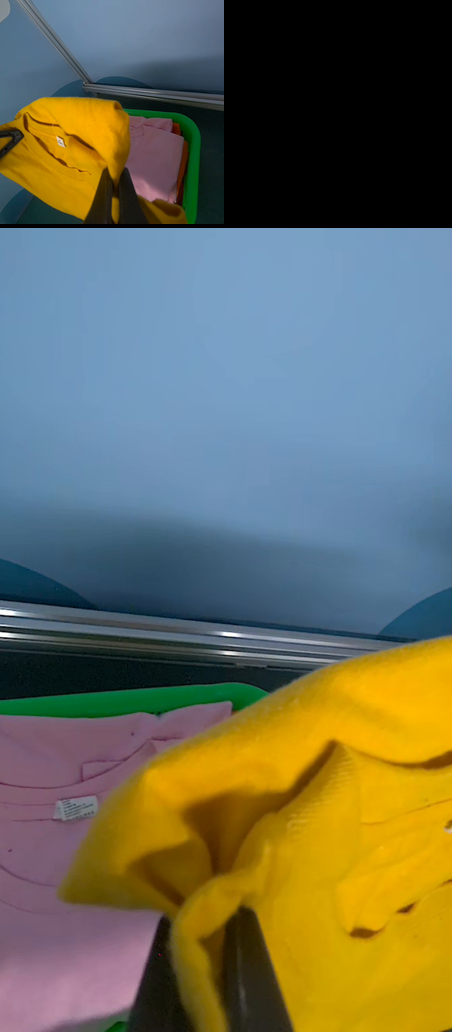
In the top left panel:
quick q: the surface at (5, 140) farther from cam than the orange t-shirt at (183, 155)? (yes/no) No.
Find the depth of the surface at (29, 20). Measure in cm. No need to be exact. ~45 cm.
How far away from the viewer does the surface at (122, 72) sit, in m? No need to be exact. ~0.53 m.
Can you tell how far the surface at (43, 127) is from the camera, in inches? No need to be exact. ~7 in.
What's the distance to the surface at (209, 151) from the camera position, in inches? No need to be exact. ~14 in.
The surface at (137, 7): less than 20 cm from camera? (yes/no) No.
